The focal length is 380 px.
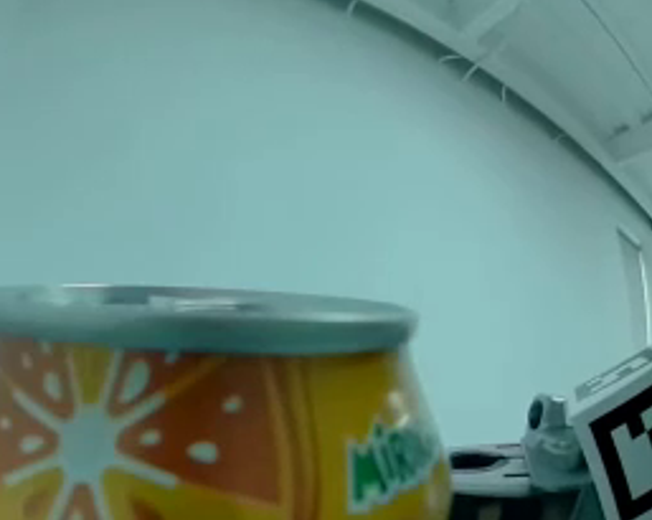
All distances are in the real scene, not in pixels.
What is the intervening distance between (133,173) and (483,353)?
1.494 meters

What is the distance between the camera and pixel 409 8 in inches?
68.67

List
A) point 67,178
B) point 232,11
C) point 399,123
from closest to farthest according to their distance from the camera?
1. point 67,178
2. point 232,11
3. point 399,123

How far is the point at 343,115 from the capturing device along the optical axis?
1469 millimetres

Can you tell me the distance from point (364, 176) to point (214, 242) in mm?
646

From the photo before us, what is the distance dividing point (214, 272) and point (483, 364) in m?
1.208

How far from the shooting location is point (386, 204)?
147.8cm

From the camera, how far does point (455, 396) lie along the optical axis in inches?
59.10

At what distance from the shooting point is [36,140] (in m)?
0.789

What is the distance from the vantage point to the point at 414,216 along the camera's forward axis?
1555 mm

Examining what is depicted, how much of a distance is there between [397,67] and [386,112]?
30.4 centimetres

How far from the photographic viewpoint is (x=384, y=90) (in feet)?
5.424

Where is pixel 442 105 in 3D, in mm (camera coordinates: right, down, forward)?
(563, -706, 1874)

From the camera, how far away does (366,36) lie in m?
1.696

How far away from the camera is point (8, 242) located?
686mm

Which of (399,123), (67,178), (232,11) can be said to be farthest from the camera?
(399,123)

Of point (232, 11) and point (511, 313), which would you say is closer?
point (232, 11)

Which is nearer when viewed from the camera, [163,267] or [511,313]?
[163,267]

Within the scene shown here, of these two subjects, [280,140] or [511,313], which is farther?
[511,313]

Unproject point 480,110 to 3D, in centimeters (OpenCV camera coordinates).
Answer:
(82.1, -75.9, 207.9)

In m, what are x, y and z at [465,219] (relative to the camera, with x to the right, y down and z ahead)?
(0.593, -0.175, 1.750)

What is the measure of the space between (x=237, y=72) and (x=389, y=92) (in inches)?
27.28

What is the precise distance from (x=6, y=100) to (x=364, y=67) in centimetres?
134.2
